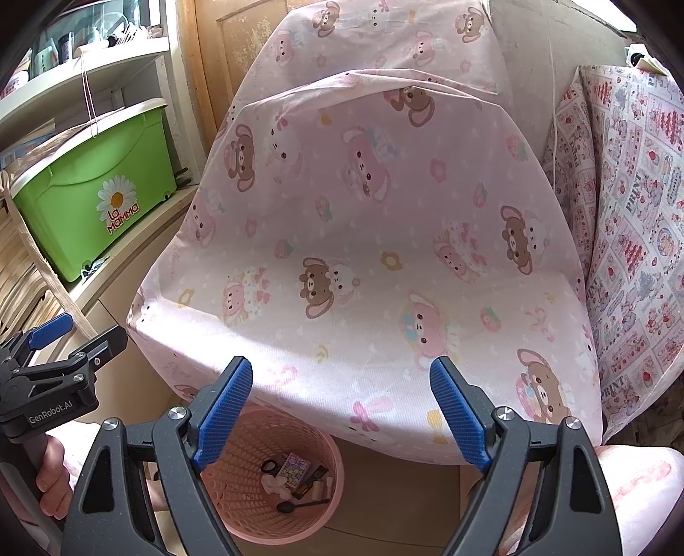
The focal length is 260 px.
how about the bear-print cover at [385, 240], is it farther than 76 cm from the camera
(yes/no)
No.
